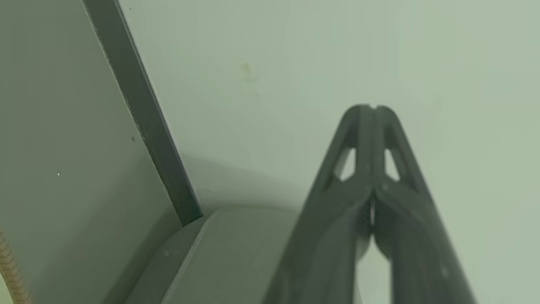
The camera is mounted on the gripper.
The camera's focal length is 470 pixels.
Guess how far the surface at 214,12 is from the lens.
66.1 centimetres
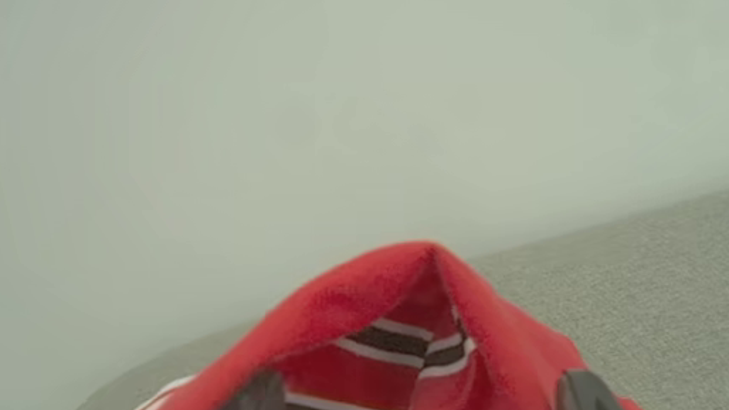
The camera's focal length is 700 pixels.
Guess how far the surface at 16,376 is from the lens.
48.5 centimetres
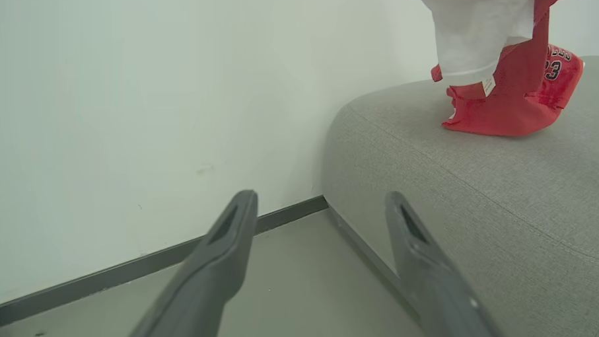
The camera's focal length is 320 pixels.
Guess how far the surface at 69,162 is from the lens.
53.1 centimetres
